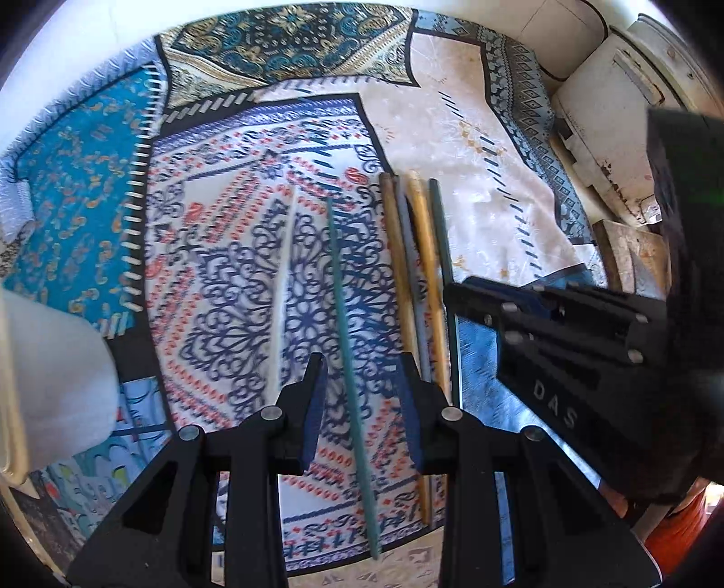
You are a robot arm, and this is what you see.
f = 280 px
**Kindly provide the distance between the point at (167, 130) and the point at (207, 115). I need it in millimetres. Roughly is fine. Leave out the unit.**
35

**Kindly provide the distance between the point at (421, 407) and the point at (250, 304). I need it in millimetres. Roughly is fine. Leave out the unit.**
103

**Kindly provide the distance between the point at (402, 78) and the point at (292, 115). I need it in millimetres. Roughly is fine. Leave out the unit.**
130

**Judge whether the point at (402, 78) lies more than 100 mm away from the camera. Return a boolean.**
true

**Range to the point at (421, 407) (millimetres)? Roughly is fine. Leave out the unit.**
81

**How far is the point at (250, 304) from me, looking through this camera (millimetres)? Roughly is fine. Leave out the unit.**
140

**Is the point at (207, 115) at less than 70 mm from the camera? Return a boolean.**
false

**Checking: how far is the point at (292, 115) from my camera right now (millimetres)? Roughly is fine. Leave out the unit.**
176

